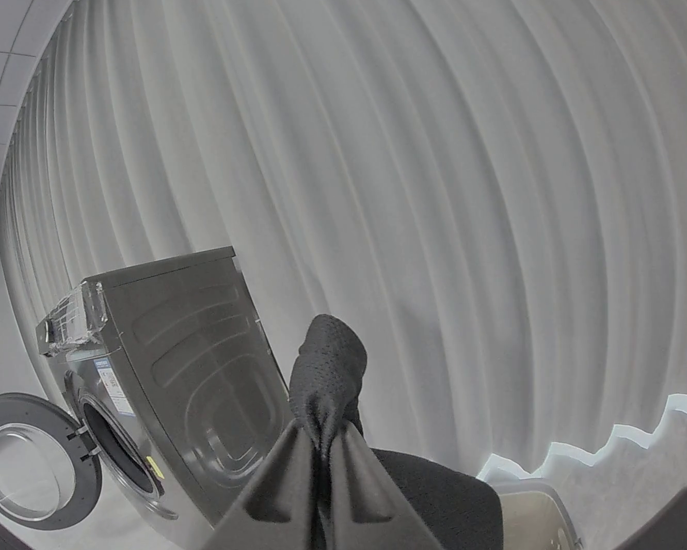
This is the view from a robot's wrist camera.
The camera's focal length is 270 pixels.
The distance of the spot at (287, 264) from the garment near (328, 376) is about 63 cm.
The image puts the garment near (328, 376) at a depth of 9 cm.
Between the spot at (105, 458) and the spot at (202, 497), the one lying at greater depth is the spot at (105, 458).
